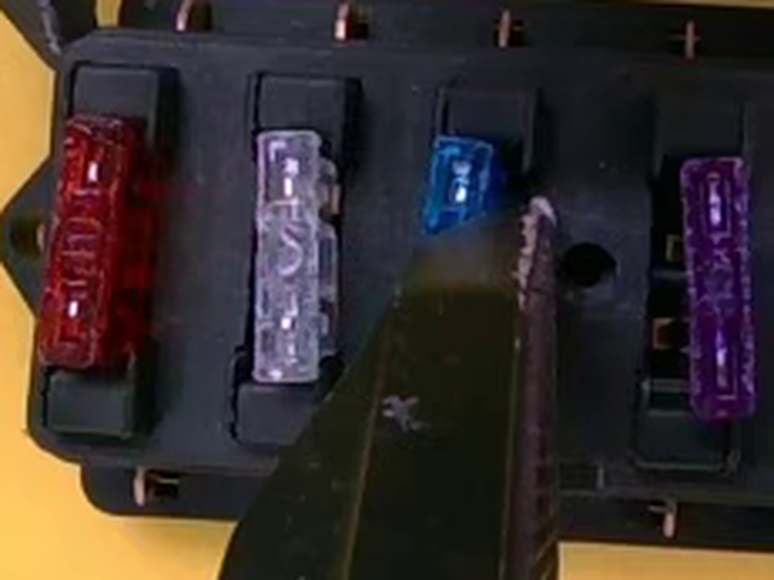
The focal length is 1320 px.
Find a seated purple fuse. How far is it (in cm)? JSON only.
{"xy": [715, 333], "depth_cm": 9.9}
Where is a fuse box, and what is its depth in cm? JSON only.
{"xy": [581, 279], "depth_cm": 10.8}
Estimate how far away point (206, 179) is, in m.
0.108
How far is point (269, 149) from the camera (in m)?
0.105
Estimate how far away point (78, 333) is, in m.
0.101
